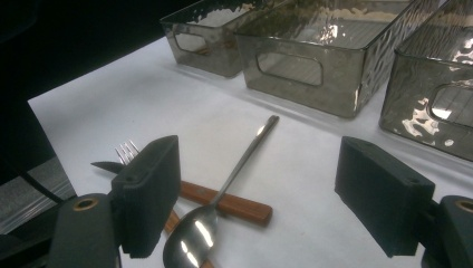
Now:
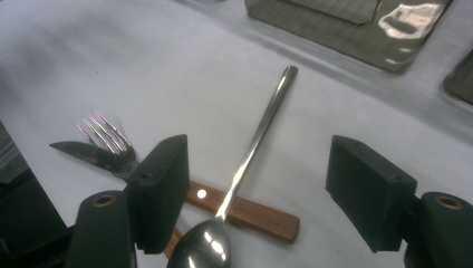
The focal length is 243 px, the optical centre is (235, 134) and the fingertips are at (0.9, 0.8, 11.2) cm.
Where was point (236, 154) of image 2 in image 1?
[228, 169]
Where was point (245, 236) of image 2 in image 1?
[231, 224]
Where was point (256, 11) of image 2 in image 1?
[252, 84]
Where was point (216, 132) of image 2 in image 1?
[216, 155]
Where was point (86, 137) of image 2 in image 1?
[120, 159]
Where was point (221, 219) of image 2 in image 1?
[212, 206]
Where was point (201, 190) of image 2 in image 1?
[199, 189]
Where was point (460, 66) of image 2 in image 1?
[384, 112]
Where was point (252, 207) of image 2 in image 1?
[237, 199]
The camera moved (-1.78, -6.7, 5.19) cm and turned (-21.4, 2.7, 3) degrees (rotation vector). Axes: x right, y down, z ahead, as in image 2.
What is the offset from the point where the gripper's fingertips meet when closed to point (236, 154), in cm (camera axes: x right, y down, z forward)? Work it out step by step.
Match in image 1: (228, 169)
Lens distortion: small
With the camera's turn undone = (228, 169) rotated by (21.4, -2.7, -3) degrees = (216, 78)
Shift in y = 78 - 154 = -76 px
Pixels from centre = 78 - 134 = -56 px
Depth = (focal length * move down - pixels from centre * move ahead) / shift = (243 * (-6.7) - (-56) * 5.19) / (-76) = (-1628.1 - (-290.64)) / (-76) = -1337.46 / (-76) = 17.6 cm
Right of the camera = (x - centre x) * depth / focal length = (236 - 235) * 17.6 / 243 = 0.1 cm
Down from the camera = (y - centre y) * depth / focal length = (154 - 134) * 17.6 / 243 = 1.4 cm
Offset = (right, down, depth) - fingertips = (0.1, 1.4, 17.6) - (0.9, 0.8, 11.2) = (-0.8, 0.6, 6.4) cm
Is that point where the fingertips would close? no
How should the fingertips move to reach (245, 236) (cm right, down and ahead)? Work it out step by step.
Match in image 1: (231, 224)
Lens distortion: small
With the camera's turn undone = (231, 224) rotated by (21.4, -2.7, -3) degrees = (222, 130)
Shift in y = 130 - 236 = -106 px
Pixels from centre = 130 - 134 = -4 px
Depth = (focal length * move down - pixels from centre * move ahead) / shift = (243 * (-6.7) - (-4) * 5.19) / (-106) = (-1628.1 - (-20.76)) / (-106) = -1607.34 / (-106) = 15.2 cm
Right of the camera = (x - centre x) * depth / focal length = (245 - 235) * 15.2 / 243 = 0.6 cm
Down from the camera = (y - centre y) * depth / focal length = (236 - 134) * 15.2 / 243 = 6.4 cm
Offset = (right, down, depth) - fingertips = (0.6, 6.4, 15.2) - (0.9, 0.8, 11.2) = (-0.3, 5.6, 4.0) cm
Is that point where the fingertips would close? no
